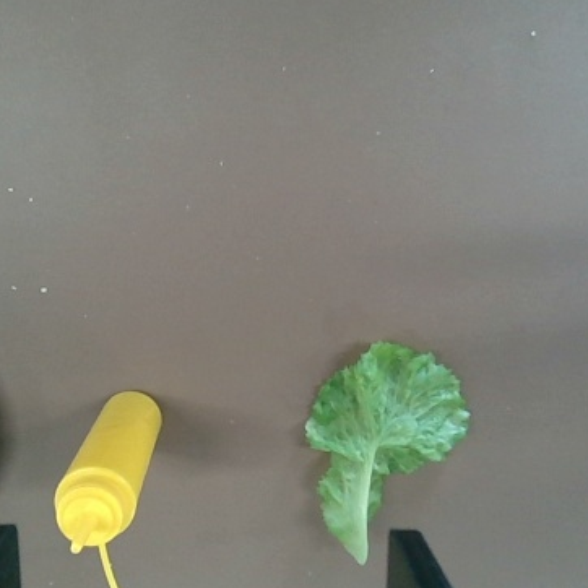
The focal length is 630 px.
> To come in line with the stationary gripper, must the yellow squeeze bottle move to the left?
Nope
> If the robot picked up the lettuce leaf, would it need to carry it left or right to reach the yellow squeeze bottle?
left
